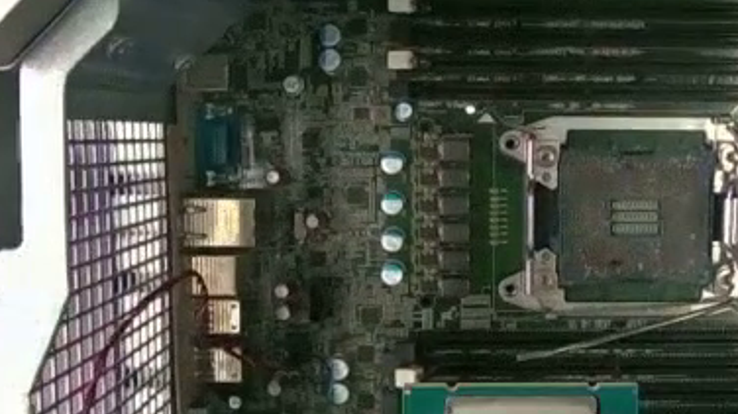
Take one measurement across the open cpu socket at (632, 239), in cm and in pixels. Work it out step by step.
Physical size: about 7.5 cm
Opposite edges: (632, 118), (632, 312)
Apparent size = 312 - 118 = 194 px
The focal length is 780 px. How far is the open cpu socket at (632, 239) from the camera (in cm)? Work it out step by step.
Distance = focal length * physical size / apparent size = 780 * 7.5 / 194 = 30.2 cm
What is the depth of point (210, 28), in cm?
23.2
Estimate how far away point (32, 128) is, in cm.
15.7
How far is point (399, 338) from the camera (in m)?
0.301
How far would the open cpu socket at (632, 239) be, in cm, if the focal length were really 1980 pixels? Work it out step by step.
Distance = focal length * physical size / apparent size = 1980 * 7.5 / 194 = 76.5 cm
